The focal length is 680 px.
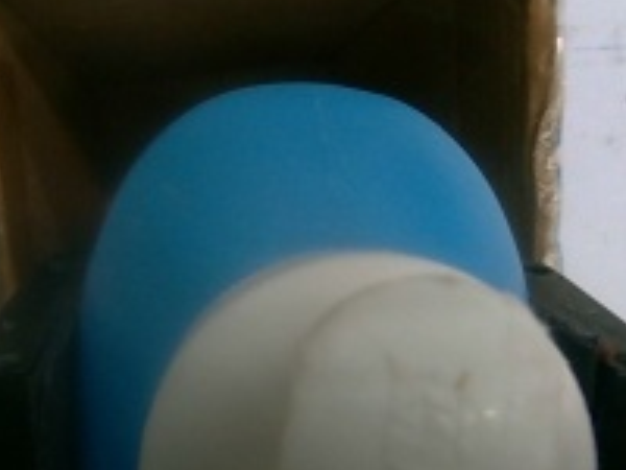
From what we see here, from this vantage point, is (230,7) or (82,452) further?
(230,7)

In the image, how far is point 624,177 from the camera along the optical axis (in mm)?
304

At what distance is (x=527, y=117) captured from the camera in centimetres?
12.3

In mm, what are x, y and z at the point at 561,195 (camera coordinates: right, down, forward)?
(102, -16, 300)

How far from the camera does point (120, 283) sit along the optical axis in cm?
7.8

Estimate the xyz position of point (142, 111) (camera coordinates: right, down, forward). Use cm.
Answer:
(-6.8, -4.9, 26.5)

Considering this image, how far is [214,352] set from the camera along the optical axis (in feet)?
0.20

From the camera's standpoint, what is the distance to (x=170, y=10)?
14.7cm

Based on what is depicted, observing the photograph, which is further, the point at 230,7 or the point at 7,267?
the point at 230,7

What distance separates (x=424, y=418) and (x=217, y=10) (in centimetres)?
12.1

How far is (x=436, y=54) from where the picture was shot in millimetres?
157

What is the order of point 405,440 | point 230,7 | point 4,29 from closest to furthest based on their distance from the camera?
1. point 405,440
2. point 4,29
3. point 230,7

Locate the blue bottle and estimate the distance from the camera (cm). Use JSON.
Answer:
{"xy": [292, 236], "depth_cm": 7.1}

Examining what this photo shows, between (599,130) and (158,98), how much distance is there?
0.18 meters

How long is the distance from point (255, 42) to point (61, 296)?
13.6 centimetres

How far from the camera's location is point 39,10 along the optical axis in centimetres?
13.0

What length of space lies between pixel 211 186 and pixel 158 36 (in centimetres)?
10.9

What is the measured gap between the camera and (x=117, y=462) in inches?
2.92
